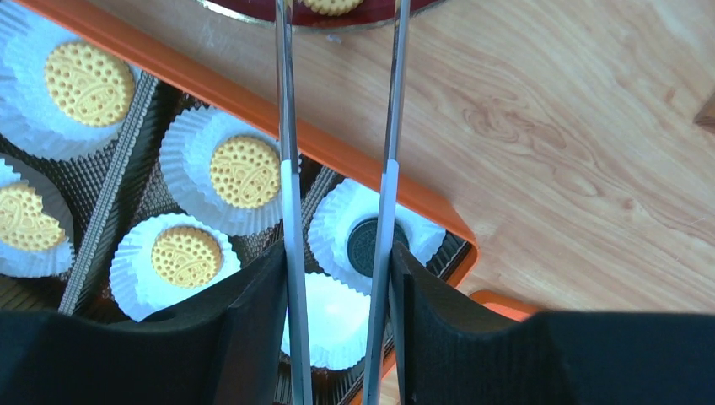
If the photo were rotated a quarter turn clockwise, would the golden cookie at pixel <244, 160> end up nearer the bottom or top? top
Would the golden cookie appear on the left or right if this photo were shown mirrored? right
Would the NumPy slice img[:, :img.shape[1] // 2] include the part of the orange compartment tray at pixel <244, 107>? yes
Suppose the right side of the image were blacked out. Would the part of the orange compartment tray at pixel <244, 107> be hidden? no
